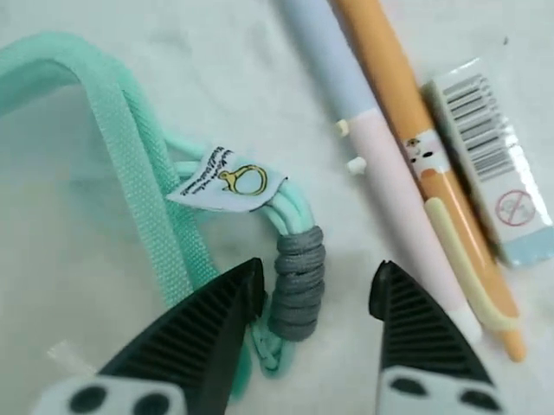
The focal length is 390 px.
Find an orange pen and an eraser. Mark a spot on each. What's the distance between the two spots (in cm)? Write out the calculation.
Orange pen: at (407, 130), depth ≈ 12.5 cm
Eraser: at (489, 164), depth ≈ 11.7 cm
Offset across the image ≈ 2.5 cm
Depth offset = 12.5 - 11.7 = 0.8 cm
Straight-line distance = √(offset across the image² + depth offset²) = √(2.5² + 0.8²) = 2.6 cm
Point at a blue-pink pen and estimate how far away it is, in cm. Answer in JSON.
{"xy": [347, 112], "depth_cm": 12.7}
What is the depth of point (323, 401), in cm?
15.6
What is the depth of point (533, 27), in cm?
12.1
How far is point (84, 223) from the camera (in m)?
0.164
